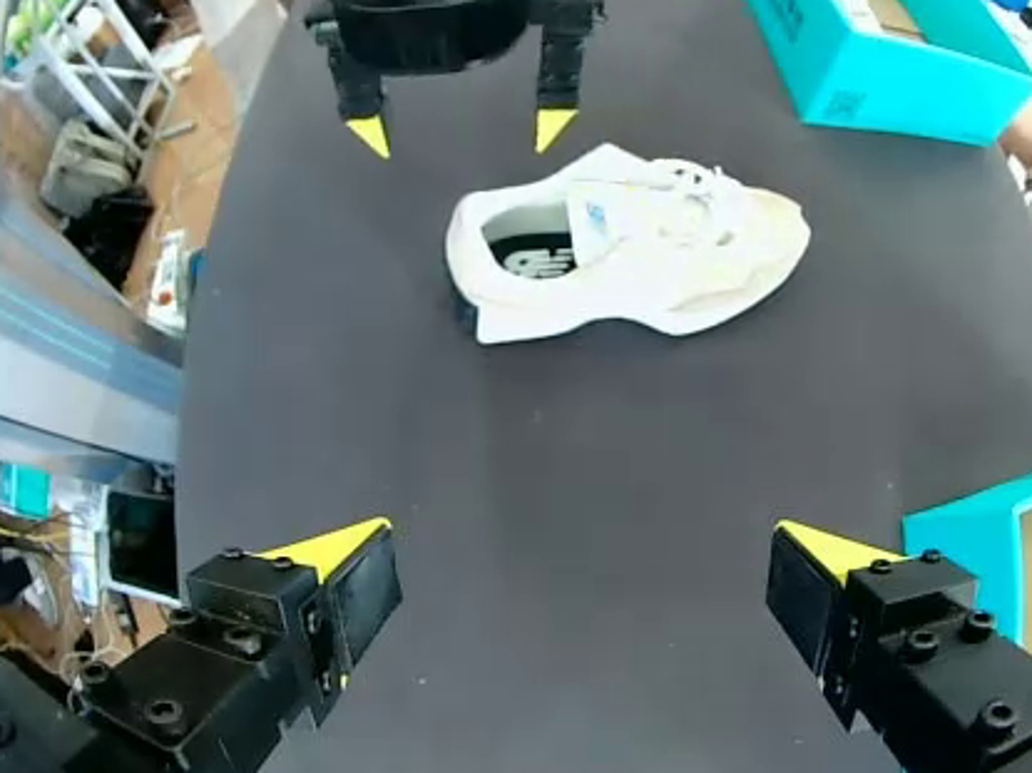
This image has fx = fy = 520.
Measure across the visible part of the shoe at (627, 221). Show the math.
Physical size ≈ 12.5 cm
Opposite edges: (624, 151), (632, 320)
Apparent size = √((632 - 624)² + (320 - 151)²) = 169 px
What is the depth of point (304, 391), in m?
0.398
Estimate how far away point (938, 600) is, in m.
0.062
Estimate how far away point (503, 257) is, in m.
0.392
